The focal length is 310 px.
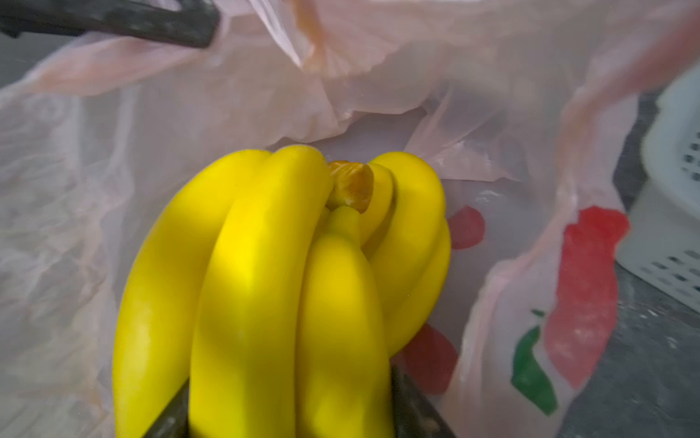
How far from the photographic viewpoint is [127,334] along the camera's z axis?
0.264 feet

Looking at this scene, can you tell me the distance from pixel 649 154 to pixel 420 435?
17.7 cm

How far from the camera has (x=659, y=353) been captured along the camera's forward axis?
0.771 feet

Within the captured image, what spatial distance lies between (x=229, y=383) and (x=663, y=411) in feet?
0.893

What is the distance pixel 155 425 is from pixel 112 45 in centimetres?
11.6

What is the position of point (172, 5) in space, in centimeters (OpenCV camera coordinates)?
(-6.4, -7.2, 10.2)

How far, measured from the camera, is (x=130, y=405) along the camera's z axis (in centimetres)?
7.4

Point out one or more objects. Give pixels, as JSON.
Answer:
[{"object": "banana", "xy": [285, 290]}]

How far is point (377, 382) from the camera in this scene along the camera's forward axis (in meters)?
0.080

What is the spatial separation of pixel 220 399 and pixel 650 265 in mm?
285

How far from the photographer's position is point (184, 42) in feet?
0.341

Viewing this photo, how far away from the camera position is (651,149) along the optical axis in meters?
0.172

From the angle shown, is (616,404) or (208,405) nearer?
(208,405)

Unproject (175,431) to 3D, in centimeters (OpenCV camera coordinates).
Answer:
(-4.0, 4.5, 6.7)

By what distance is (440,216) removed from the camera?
183 millimetres

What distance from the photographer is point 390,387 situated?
85 millimetres

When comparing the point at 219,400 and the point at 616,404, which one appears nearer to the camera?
the point at 219,400

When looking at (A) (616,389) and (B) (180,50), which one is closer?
(B) (180,50)
